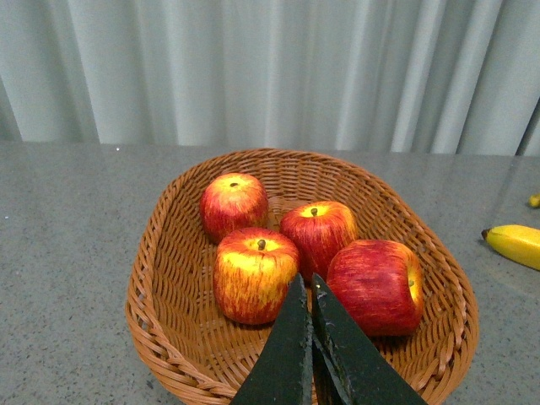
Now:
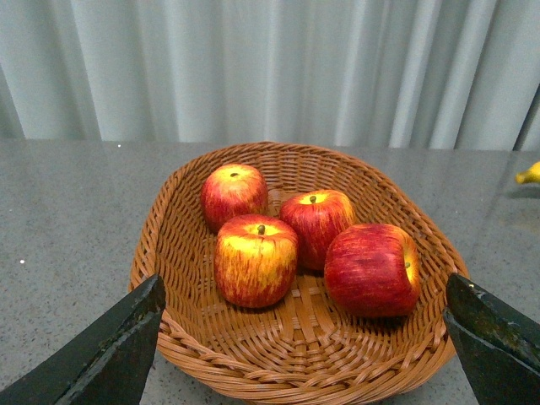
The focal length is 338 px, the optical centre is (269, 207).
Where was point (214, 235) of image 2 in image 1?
[214, 246]
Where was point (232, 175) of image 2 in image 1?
[232, 185]
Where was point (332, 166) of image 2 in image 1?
[333, 174]
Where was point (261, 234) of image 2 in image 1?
[261, 250]
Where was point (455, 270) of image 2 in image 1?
[459, 289]
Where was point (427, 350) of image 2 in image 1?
[432, 378]
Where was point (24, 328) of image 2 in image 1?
[18, 344]
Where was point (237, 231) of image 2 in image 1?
[237, 247]
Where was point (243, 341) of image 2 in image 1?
[242, 359]
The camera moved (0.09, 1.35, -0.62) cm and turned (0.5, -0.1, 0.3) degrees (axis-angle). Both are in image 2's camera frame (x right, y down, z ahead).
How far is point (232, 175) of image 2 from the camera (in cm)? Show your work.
In image 1: (232, 185)
Lens distortion: small
With the camera's turn undone = (232, 185) rotated by (-0.5, 0.1, -0.3) degrees = (233, 188)
Shift in y = 188 - 175 = 13 px
Pixels from centre = 188 - 207 = -19 px
Depth = (focal length × move down - pixels from centre × move ahead) / shift = (338 × 1.35 - (-19) × (-0.62)) / 13 = (456.3 - 11.78) / 13 = 444.52 / 13 = 34.2 cm
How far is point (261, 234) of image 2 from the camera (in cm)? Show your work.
In image 1: (261, 250)
Lens distortion: small
With the camera's turn undone = (261, 250) rotated by (-0.5, 0.1, -0.3) degrees = (262, 253)
Shift in y = 253 - 234 = 19 px
Pixels from centre = 253 - 207 = 46 px
Depth = (focal length × move down - pixels from centre × move ahead) / shift = (338 × 1.35 - 46 × (-0.62)) / 19 = (456.3 - (-28.52)) / 19 = 484.82 / 19 = 25.5 cm
